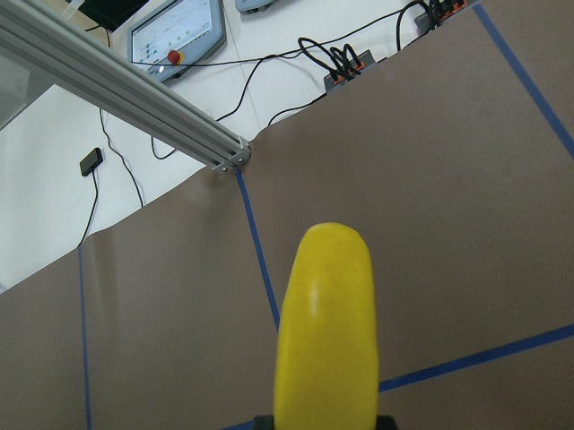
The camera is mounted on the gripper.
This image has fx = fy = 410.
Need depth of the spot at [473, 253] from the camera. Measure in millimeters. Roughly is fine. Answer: ~456 mm
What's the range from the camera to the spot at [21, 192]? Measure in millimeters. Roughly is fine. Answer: ~1222 mm
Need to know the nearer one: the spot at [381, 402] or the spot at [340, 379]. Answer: the spot at [340, 379]
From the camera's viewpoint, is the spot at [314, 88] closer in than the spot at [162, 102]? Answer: no
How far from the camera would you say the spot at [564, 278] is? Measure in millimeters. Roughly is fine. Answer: ~408 mm
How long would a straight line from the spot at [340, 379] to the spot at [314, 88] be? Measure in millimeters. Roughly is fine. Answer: ~686 mm
